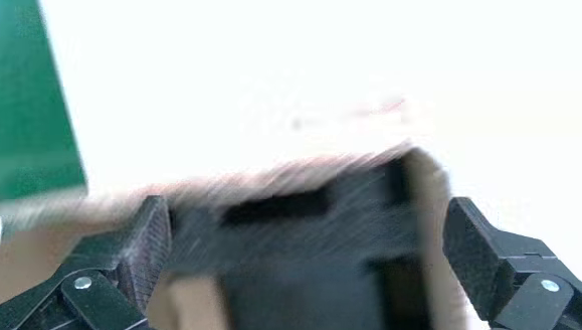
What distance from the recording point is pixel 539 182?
36.5cm

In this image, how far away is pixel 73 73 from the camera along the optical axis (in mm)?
426

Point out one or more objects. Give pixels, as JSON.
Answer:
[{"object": "large box", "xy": [428, 194]}]

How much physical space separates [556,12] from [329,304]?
31.9 centimetres

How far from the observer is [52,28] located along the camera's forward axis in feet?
1.37

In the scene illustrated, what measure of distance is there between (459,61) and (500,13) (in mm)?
43

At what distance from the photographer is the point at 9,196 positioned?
1.598ft

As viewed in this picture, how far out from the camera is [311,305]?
0.45 metres

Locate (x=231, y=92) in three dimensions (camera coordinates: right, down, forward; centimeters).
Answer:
(-5.4, -6.5, 39.7)

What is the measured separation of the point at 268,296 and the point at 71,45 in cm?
31.5

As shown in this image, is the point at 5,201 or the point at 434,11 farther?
the point at 5,201

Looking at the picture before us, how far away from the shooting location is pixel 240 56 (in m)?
0.39

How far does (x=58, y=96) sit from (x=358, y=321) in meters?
0.38

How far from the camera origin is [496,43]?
1.128 feet

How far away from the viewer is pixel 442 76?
358 millimetres

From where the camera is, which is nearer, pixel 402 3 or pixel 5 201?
pixel 402 3

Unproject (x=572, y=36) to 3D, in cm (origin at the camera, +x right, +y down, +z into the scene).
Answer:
(20.9, -9.5, 33.2)
